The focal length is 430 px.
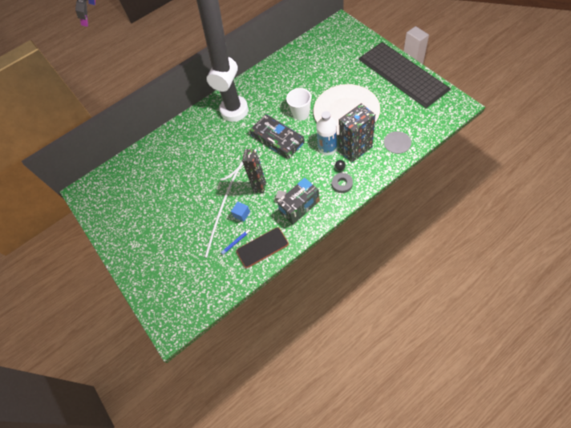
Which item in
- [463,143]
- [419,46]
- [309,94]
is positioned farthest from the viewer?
[463,143]

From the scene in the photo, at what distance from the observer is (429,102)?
1.549 metres

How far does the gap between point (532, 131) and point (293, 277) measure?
1.667 meters

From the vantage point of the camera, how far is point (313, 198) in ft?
4.506

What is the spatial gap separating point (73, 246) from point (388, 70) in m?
1.998

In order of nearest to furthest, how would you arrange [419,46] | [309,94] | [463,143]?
[309,94] < [419,46] < [463,143]

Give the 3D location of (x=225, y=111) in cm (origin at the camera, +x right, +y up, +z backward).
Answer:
(-22.6, 38.7, -161.8)

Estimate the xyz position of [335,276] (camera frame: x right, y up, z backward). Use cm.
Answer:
(26.3, -33.0, -223.2)

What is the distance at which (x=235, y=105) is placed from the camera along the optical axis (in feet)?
5.226

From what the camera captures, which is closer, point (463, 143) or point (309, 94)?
point (309, 94)

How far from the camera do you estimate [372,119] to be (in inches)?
53.60

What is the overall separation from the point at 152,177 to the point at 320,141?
621mm

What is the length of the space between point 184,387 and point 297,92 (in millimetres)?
1477

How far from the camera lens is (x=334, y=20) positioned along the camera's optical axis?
183.6 centimetres

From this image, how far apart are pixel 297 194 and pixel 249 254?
0.247 metres

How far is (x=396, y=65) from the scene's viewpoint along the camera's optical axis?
165.0 cm

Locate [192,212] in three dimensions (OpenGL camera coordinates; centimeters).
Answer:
(-32.0, 0.4, -146.8)

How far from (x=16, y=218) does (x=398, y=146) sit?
83.52 inches

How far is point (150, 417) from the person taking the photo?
2020 millimetres

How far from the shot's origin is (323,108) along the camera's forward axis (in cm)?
160.1

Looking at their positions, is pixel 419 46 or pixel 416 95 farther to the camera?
pixel 419 46

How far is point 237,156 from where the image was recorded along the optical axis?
5.106 ft
